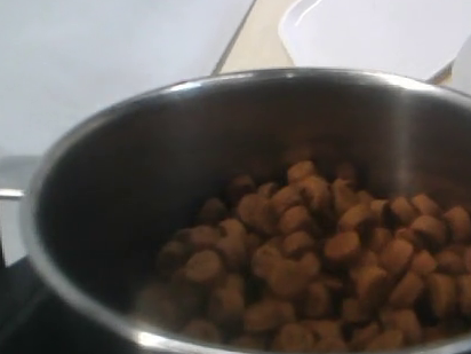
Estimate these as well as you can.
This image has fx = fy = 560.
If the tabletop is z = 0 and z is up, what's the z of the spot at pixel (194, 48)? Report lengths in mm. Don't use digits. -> Thirty-three millimetres
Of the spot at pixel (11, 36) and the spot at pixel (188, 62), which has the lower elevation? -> The spot at pixel (188, 62)
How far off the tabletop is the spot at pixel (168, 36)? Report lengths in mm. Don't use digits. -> Sixty-three millimetres
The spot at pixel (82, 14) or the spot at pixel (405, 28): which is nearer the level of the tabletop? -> The spot at pixel (405, 28)
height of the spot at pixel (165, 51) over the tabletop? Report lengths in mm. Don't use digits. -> Fifty-eight millimetres
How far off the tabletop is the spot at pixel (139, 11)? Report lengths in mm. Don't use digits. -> Ninety-eight millimetres
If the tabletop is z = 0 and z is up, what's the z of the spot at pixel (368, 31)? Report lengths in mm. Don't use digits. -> Zero millimetres
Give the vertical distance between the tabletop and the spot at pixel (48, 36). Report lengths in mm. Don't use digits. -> One hundred fifty millimetres
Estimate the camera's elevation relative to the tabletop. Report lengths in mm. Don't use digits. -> Three hundred one millimetres
